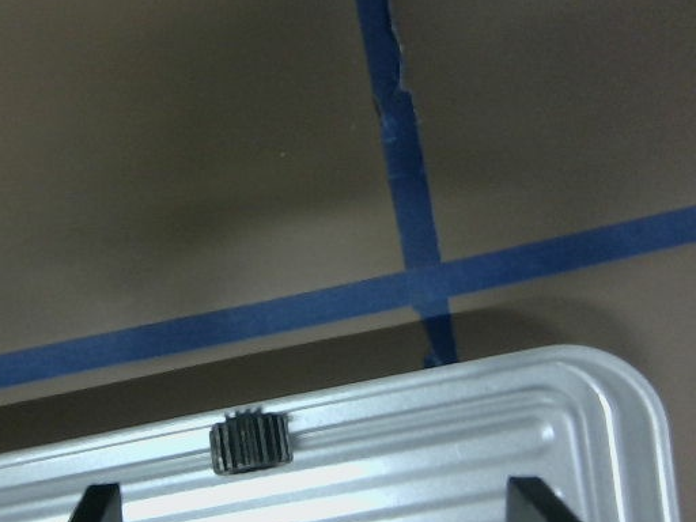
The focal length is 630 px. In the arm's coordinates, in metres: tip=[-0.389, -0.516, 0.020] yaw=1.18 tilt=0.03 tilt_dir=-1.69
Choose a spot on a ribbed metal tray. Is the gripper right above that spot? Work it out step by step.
Ribbed metal tray: at (386, 505)
Where the gripper would land: (307, 457)
Error right in the image ~ 0.023 m
Error up in the image ~ -0.014 m
Image right, in the arm's axes = (cos(yaw), sin(yaw)) = (cos(1.18), sin(1.18)) = (0.381, 0.925)
Image up, in the arm's axes = (-sin(yaw), cos(yaw)) = (-0.925, 0.381)
Move = error right * image right + error up * image up = 0.023 * (0.381, 0.925) + (-0.014) * (-0.925, 0.381) = (0.022, 0.016) m
Goal = tip + move = (-0.389, -0.516) + (0.022, 0.016) = (-0.367, -0.500) m
Distance to move = sqrt(0.022**2 + 0.016**2) = 0.027 m
Lined up (within 0.02 m)? 0.027 >= 0.02, so no
